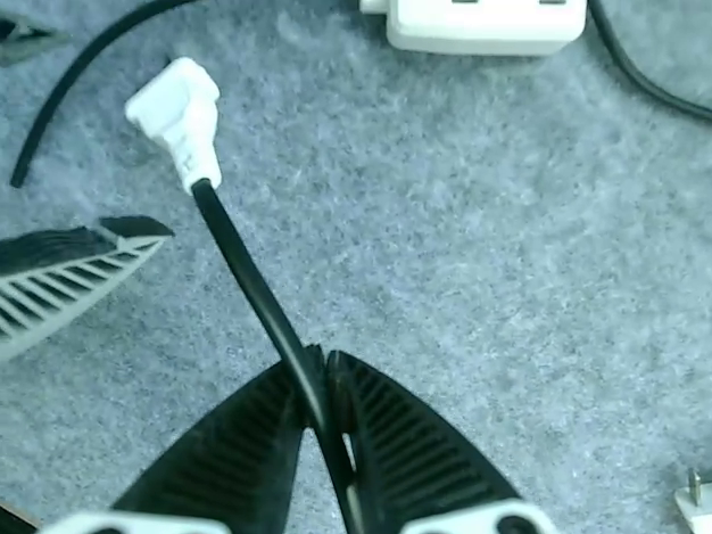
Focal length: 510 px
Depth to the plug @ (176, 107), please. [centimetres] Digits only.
13
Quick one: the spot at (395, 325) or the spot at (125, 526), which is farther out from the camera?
spot at (395, 325)
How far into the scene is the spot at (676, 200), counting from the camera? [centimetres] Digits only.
16
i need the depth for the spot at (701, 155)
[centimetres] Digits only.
16
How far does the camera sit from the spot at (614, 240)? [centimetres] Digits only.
17
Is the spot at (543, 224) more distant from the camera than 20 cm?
No
